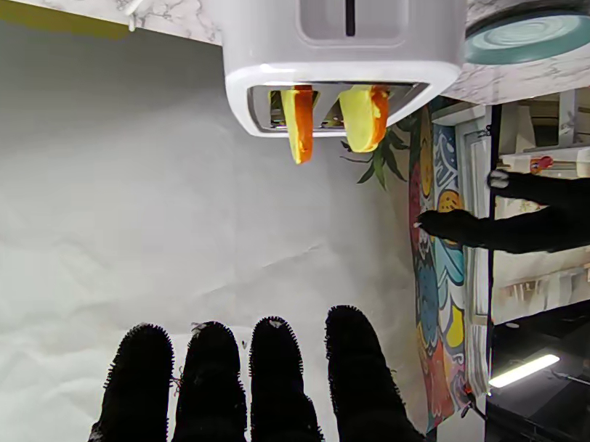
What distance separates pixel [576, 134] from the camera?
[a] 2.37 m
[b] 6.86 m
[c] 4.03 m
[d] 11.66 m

[a] 2.37 m

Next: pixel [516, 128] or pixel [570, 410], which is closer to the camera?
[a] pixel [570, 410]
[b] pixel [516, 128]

[b] pixel [516, 128]

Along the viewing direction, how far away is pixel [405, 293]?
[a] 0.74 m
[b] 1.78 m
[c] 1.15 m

[c] 1.15 m

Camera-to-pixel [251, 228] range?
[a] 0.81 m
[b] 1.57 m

[a] 0.81 m

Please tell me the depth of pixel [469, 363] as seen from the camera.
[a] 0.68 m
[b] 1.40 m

[b] 1.40 m

